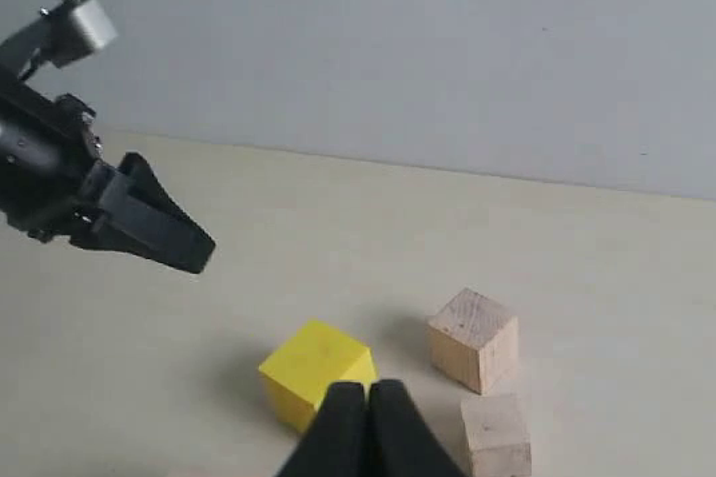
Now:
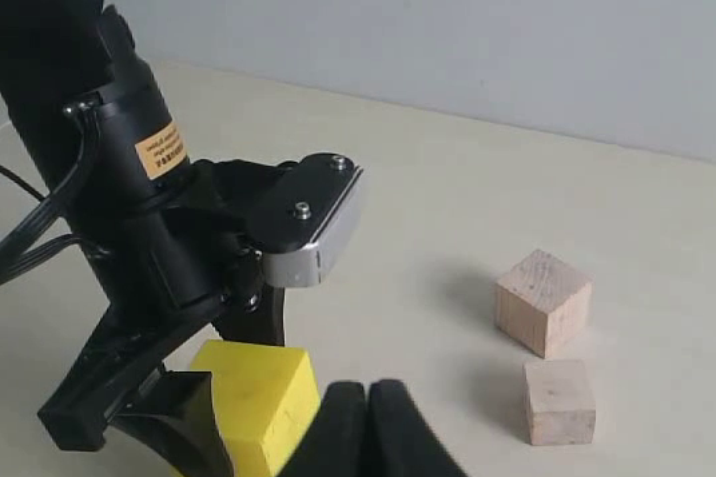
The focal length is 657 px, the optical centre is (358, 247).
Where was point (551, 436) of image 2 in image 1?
[491, 472]
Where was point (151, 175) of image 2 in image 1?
moved
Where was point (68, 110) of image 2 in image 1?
moved
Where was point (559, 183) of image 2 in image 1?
[484, 221]
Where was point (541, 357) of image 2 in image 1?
[478, 393]
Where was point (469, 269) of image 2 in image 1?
[404, 311]
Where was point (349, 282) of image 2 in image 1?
[286, 334]
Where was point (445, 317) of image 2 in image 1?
[383, 361]
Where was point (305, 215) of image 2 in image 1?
moved
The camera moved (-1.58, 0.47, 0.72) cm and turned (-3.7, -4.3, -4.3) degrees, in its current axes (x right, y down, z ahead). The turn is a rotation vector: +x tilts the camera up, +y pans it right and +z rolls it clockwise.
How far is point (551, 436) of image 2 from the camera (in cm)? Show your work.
Match in image 1: (491, 472)
Lens distortion: small
Corrected for the turn = (491, 472) rotated by (3.7, 4.3, 4.3) degrees = (524, 440)
Disparity in x = 524 - 551 = -27 px
Pixels from centre = 524 - 358 = 166 px
Depth = (focal length · move right - pixels from centre · move ahead) / disparity = (657 · (-1.58) - 166 · 0.72) / (-27) = (-1038.06 - 119.52) / (-27) = -1157.58 / (-27) = 42.9 cm
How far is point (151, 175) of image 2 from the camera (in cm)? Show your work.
Match in image 1: it moved, so can't triangulate
Depth by eye ≈ 29.8 cm
